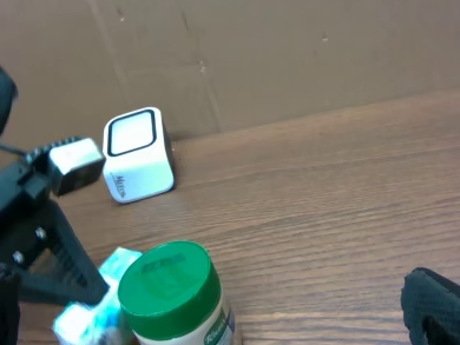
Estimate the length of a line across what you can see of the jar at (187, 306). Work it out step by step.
True size ≈ 6.1 cm
Endpoints: (132, 330), (223, 292)
Size in pixels = √((223 − 132)² + (330 − 292)²) = 99 px
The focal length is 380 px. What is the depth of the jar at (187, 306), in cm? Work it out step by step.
Depth = focal length × true size / size in pixels = 380 × 6.1 / 99 = 23.4 cm
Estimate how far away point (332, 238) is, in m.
0.359
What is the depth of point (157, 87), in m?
0.647
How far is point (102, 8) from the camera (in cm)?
59.8
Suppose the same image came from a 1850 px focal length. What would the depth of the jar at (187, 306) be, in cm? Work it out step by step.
Depth = focal length × true size / size in pixels = 1850 × 6.1 / 99 = 114.0 cm
